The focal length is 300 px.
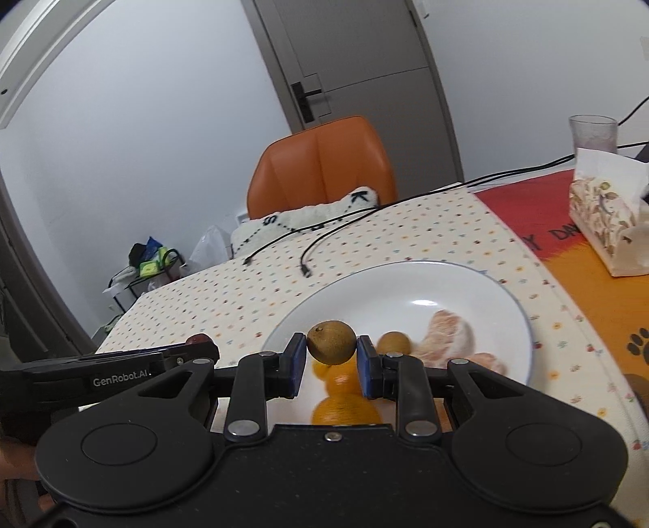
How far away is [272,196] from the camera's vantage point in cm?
91.9

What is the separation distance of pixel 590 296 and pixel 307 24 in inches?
68.59

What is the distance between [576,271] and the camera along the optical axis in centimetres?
24.0

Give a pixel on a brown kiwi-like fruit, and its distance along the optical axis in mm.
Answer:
[331,347], 133 mm

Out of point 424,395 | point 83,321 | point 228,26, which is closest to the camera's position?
point 424,395

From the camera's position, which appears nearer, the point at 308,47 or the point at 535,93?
the point at 535,93

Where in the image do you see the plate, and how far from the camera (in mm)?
[405, 284], 279 mm

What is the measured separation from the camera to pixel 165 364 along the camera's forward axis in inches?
5.49

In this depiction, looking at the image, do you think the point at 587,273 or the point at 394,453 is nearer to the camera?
the point at 394,453

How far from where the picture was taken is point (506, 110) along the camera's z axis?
3.024 feet

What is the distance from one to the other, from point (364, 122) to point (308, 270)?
0.549 metres

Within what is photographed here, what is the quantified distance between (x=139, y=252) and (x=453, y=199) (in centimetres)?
197.4

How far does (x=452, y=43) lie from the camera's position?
3.469ft

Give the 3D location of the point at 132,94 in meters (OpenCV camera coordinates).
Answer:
(-1.262, -1.091, 1.355)

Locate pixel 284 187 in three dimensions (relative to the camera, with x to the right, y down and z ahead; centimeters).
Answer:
(-15.5, -25.4, 92.2)

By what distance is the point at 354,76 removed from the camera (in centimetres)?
141.0

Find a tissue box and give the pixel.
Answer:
(604, 207)

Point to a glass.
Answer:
(592, 132)

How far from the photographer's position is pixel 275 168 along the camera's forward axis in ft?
2.988

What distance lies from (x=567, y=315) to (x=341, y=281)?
0.216m

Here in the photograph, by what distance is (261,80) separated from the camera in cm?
141.4
